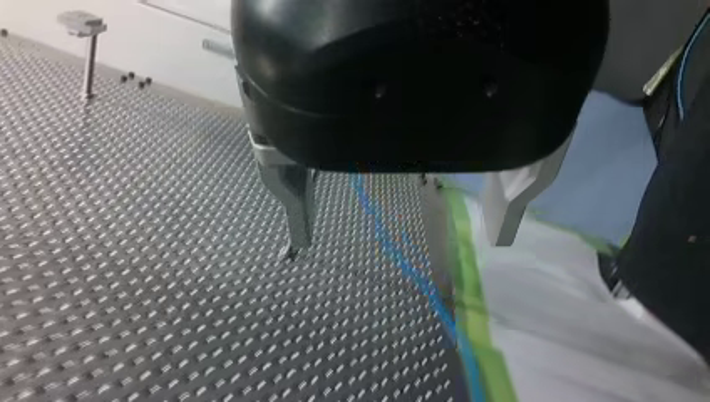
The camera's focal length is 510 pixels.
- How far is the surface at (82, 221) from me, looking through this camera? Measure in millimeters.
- 482 mm.
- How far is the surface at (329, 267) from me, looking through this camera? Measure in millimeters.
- 556 mm.
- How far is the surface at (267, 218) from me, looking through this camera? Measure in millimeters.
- 601 mm.
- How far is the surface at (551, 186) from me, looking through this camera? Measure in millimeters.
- 1107 mm.
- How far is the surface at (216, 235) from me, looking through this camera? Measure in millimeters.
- 536 mm.
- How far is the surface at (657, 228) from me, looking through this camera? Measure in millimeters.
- 805 mm.
